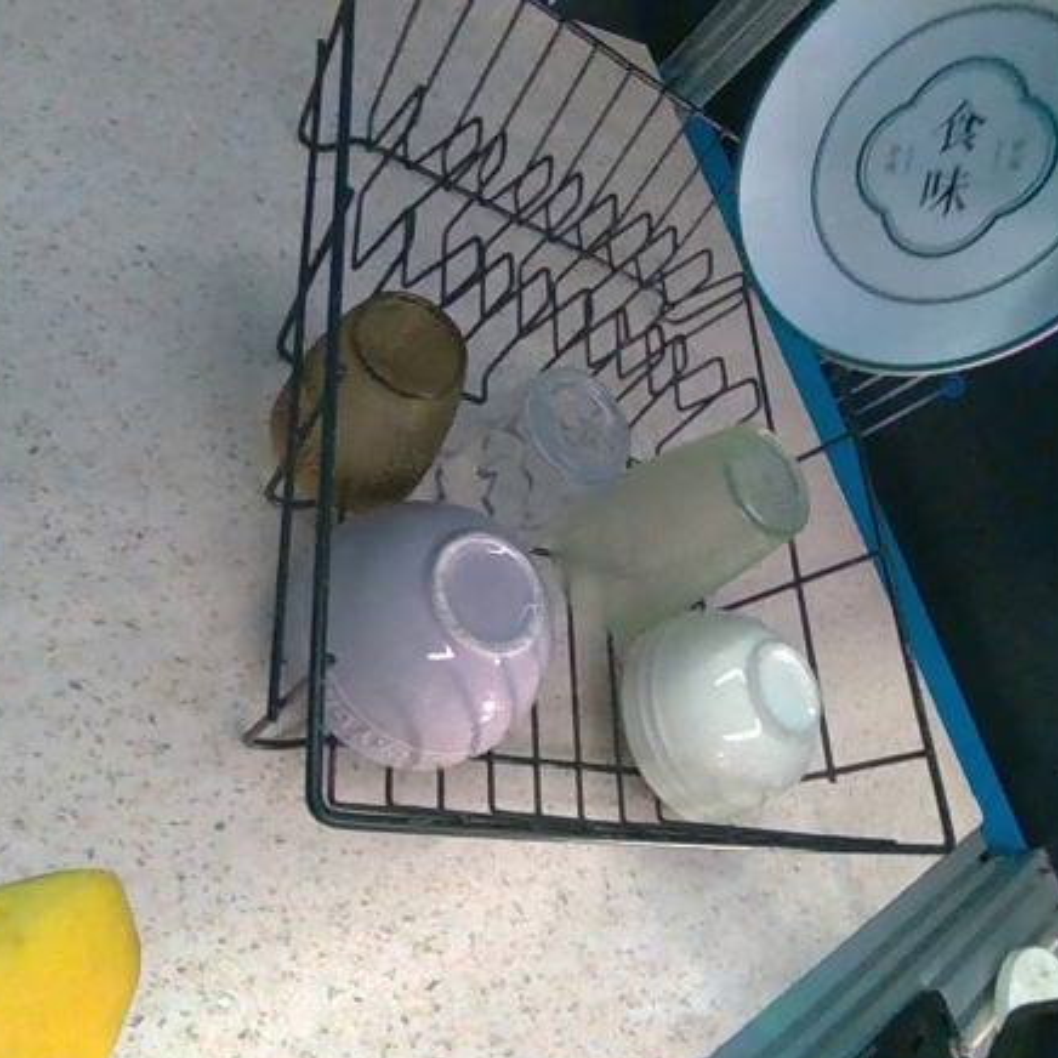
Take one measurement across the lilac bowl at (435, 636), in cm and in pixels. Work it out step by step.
Real span ≈ 10.5 cm
Edges: (436, 769), (443, 504)
Apparent span = sqrt((443 - 436)^2 + (769 - 504)^2) = 265 px
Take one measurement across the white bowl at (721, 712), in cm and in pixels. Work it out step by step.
Real span ≈ 9.8 cm
Edges: (622, 714), (818, 714)
Apparent span = 818 - 622 = 196 px
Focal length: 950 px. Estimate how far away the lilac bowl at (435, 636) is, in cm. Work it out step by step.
Depth = focal length * real span / apparent span = 950 * 10.5 / 265 = 37.6 cm
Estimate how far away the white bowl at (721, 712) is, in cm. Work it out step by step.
Depth = focal length * real span / apparent span = 950 * 9.8 / 196 = 47.5 cm
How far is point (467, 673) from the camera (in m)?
0.357
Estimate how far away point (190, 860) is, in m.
0.349
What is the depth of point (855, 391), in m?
0.808
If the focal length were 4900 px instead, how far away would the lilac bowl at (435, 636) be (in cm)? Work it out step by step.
Depth = focal length * real span / apparent span = 4900 * 10.5 / 265 = 194.2 cm
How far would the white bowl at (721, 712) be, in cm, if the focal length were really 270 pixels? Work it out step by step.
Depth = focal length * real span / apparent span = 270 * 9.8 / 196 = 13.5 cm
